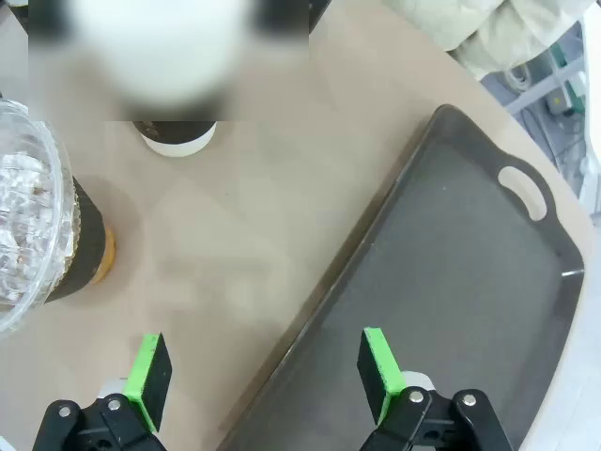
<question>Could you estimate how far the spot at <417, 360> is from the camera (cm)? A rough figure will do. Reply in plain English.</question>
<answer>From the viewpoint of this photo, the spot at <417, 360> is 27 cm away.</answer>
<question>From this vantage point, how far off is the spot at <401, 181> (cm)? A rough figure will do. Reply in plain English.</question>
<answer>The camera is separated from the spot at <401, 181> by 26 cm.</answer>
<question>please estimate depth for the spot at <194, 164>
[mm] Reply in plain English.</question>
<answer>The depth of the spot at <194, 164> is 249 mm.</answer>
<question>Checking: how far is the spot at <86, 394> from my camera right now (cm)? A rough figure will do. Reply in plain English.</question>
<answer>From the lens, the spot at <86, 394> is about 20 cm away.</answer>
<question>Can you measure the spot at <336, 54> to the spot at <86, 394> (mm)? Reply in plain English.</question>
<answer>The straight-line distance between the spot at <336, 54> and the spot at <86, 394> is 368 mm.</answer>
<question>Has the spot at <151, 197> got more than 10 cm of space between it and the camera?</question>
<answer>Yes</answer>
